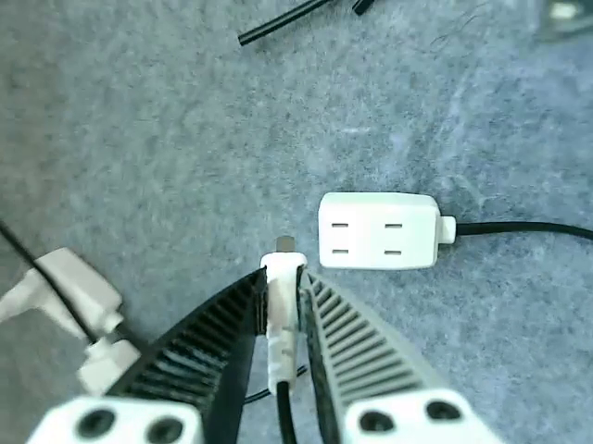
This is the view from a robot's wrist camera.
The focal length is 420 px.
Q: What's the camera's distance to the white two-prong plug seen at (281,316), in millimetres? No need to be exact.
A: 132
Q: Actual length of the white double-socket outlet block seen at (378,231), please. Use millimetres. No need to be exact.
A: 57
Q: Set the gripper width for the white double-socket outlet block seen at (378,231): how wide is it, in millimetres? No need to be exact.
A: 34
